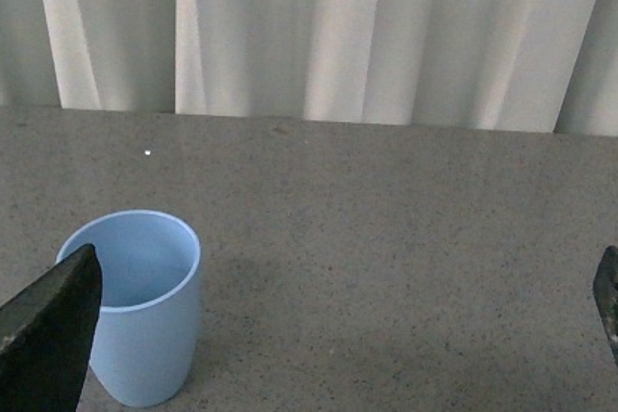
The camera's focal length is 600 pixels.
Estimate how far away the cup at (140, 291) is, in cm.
36.8
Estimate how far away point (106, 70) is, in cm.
65.9
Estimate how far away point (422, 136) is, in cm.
65.9
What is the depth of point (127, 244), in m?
0.373
